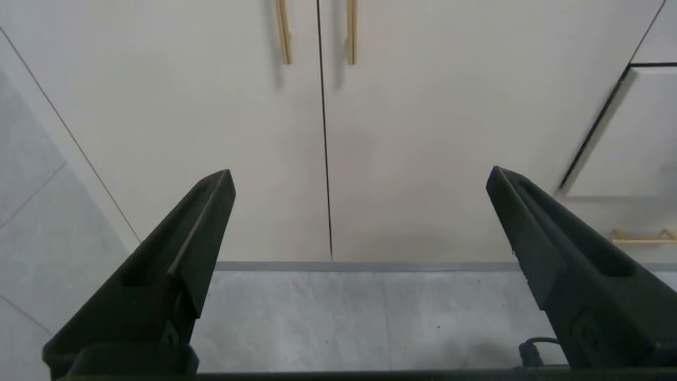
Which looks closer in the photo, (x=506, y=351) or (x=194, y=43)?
(x=194, y=43)

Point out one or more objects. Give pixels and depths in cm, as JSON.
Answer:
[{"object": "cabinet doors", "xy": [424, 126], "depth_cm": 48.1}]

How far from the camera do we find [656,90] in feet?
1.458

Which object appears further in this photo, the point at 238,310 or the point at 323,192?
the point at 238,310

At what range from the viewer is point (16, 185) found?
1.492 feet

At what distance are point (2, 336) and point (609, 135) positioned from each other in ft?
2.897

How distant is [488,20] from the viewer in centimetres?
38.9

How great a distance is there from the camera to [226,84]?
0.440m

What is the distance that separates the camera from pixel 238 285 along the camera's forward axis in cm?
79.9

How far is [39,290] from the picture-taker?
0.506 m

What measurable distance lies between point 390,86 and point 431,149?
0.390 ft

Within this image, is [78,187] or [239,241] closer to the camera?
[78,187]

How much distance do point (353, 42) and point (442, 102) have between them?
0.466ft

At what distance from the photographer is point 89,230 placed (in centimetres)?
58.7

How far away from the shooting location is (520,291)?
0.796 metres

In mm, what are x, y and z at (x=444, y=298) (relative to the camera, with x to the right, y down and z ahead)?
(239, 238, 779)

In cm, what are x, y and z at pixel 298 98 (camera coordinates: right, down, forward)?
(-5.2, -12.4, 45.2)

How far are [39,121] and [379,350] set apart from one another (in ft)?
2.274
